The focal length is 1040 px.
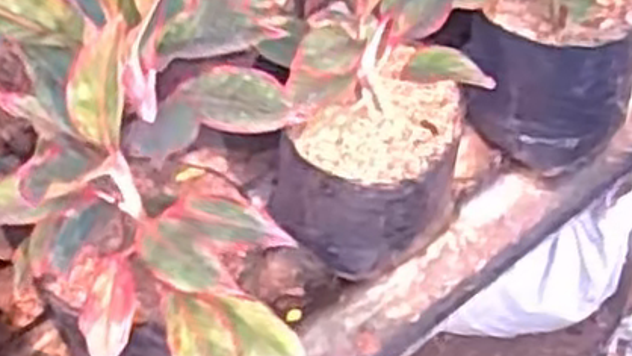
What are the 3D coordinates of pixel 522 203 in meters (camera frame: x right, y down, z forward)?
(0.194, 0.024, 0.968)

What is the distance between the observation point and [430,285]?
92.9cm

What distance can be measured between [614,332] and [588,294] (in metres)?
0.18

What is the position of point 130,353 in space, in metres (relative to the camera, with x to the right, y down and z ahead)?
(-0.133, 0.126, 0.759)

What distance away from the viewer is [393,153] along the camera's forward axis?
82.2 cm

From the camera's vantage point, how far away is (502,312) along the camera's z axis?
1338mm

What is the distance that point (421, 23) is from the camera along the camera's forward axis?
778mm

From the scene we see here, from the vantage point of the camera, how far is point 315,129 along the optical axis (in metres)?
0.81

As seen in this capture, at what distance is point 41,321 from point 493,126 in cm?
44.5

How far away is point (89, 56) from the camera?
584 millimetres

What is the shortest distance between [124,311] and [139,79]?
15.3 centimetres

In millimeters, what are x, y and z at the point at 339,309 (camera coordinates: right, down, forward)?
(21, 114, 908)

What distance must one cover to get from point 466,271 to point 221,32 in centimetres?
41.3

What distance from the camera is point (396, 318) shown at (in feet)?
3.01

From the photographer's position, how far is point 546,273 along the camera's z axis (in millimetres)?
1283

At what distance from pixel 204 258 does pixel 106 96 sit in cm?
10.8

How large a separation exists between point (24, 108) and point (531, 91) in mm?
435

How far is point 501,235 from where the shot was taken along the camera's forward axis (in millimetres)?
947
